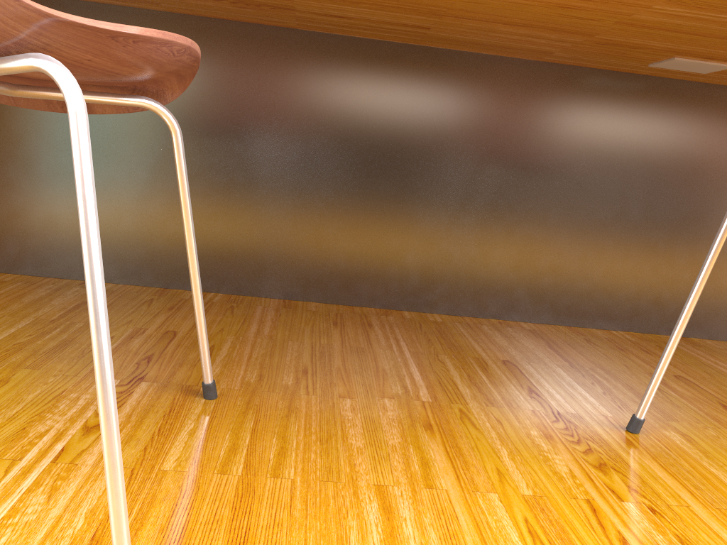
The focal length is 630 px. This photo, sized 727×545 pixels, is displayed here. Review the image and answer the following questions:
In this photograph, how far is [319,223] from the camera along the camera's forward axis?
1.34 m

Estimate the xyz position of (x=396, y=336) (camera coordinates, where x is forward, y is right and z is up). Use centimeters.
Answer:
(118, 6, -12)

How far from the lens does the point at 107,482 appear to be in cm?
44

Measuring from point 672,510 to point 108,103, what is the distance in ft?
2.37

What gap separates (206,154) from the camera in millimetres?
1293

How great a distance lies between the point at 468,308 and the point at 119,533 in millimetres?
1042

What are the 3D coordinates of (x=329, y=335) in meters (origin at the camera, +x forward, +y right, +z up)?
(1.14, -0.06, -0.11)

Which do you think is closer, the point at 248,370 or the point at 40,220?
the point at 248,370

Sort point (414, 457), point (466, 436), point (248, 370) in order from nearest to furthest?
point (414, 457), point (466, 436), point (248, 370)

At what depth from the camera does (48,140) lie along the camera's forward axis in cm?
127

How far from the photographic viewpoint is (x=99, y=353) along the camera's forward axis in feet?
1.40

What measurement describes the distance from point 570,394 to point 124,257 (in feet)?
3.02

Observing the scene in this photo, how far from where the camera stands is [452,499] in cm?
62

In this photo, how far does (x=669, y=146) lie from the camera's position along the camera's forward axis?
136cm

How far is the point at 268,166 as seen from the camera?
131 centimetres

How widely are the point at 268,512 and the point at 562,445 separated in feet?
1.30

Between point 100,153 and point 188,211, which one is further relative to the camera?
point 100,153

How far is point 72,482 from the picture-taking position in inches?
22.7

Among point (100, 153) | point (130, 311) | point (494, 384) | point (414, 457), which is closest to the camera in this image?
point (414, 457)

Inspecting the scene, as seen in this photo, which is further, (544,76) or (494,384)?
(544,76)

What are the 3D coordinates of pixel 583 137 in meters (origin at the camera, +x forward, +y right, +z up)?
(1.34, 0.47, 0.29)

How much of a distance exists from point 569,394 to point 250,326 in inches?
21.7

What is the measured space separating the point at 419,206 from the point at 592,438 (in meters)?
0.66
